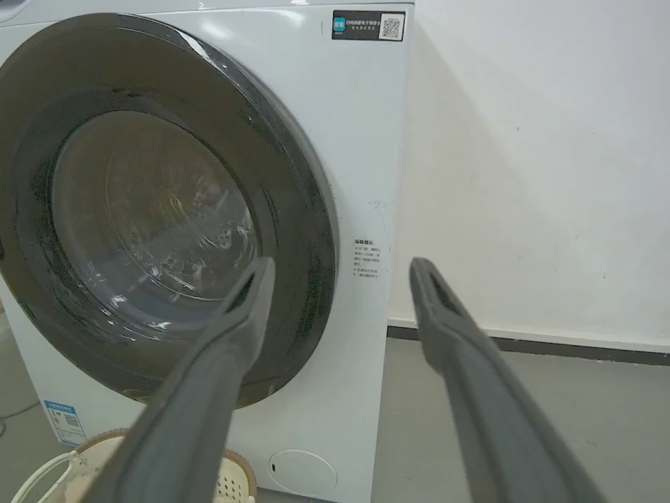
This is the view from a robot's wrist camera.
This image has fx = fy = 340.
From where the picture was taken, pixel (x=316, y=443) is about 20.1 in away.
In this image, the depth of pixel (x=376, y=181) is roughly 14.0 in.
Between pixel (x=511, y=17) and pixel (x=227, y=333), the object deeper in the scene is pixel (x=511, y=17).
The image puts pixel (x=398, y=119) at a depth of 13.1 in.
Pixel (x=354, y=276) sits 15.7 in from the camera.
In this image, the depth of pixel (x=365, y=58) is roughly 12.5 in.
